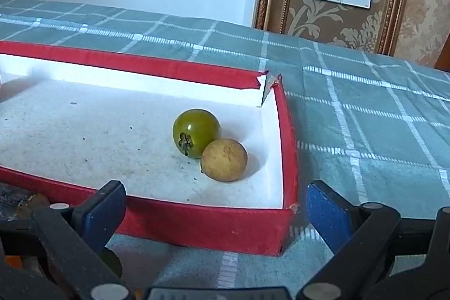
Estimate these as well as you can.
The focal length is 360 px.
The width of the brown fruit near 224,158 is 0.029 m.
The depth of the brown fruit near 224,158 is 0.229 m.
